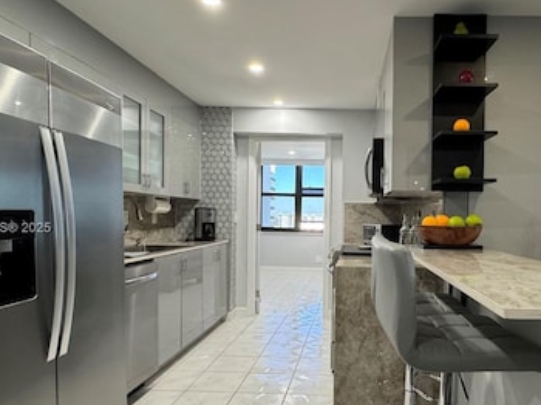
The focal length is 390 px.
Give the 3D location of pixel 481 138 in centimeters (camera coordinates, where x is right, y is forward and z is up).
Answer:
(135, 231, 41)

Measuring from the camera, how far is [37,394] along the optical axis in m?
1.71

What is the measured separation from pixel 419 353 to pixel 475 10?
2212 millimetres

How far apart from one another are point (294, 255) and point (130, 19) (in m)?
6.86

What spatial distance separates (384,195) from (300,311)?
8.75 feet

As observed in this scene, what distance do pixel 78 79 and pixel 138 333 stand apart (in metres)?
1.64

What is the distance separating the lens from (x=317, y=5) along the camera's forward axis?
2.42m

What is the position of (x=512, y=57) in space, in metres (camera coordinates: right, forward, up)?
(1.55, 2.31, 0.92)

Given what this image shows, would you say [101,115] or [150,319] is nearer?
[101,115]

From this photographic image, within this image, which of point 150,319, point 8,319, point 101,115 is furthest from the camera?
point 150,319

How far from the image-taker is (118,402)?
2.24 meters

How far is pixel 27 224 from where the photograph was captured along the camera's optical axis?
170 cm

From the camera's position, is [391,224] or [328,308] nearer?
[391,224]

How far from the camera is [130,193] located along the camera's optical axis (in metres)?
3.91

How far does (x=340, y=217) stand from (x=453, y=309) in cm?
323

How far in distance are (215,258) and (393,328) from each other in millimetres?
3441

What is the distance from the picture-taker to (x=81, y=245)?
1964 millimetres

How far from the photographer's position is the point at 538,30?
2278 millimetres

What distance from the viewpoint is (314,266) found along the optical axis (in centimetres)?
904

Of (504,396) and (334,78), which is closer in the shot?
(504,396)

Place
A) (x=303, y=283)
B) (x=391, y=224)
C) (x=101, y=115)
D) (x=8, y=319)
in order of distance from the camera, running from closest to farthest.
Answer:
1. (x=8, y=319)
2. (x=101, y=115)
3. (x=391, y=224)
4. (x=303, y=283)

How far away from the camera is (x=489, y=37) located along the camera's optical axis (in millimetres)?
2145

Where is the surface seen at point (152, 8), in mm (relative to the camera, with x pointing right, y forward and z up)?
(-674, 2704, 1177)
